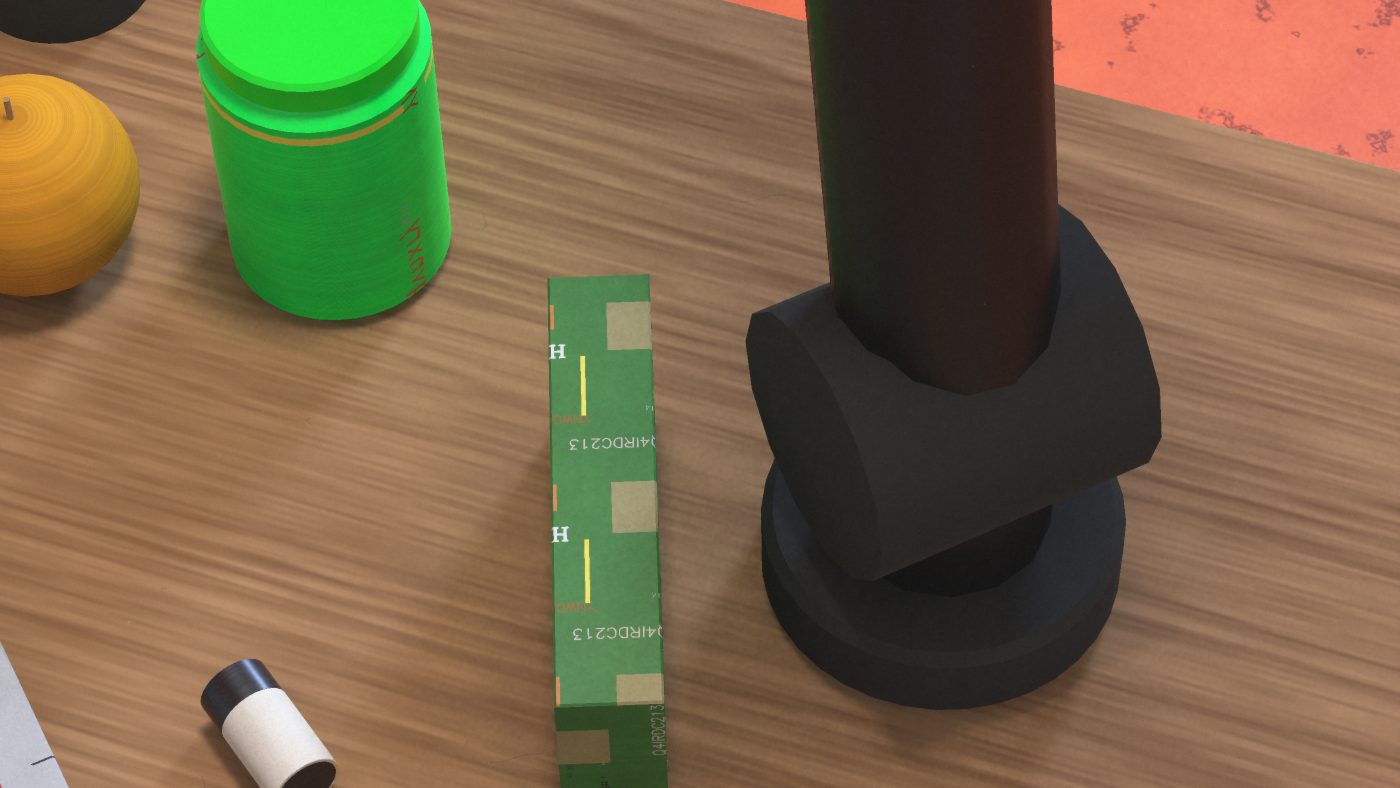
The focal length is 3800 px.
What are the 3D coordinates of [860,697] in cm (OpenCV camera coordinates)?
(5.6, 10.7, 133.4)

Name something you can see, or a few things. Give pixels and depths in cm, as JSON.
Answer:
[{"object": "battery", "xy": [266, 729], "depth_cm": 129.9}]

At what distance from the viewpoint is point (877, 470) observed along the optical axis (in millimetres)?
1226

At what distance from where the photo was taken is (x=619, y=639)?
1243mm

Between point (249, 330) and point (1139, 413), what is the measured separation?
363 millimetres

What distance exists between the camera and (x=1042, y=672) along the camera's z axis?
1.324 meters

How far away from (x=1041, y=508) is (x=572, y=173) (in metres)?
0.287

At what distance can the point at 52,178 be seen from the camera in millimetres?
1390

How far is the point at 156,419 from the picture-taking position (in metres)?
1.410

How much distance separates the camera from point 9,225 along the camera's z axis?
1390 millimetres

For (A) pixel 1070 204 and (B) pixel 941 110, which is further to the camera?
(A) pixel 1070 204

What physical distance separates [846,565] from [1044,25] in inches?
8.66

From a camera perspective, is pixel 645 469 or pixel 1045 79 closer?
pixel 1045 79

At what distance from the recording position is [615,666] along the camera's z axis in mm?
1237

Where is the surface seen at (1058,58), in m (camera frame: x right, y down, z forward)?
(0.226, -0.211, 2.394)

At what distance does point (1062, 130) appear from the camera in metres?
1.488

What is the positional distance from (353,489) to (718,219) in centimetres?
18.4
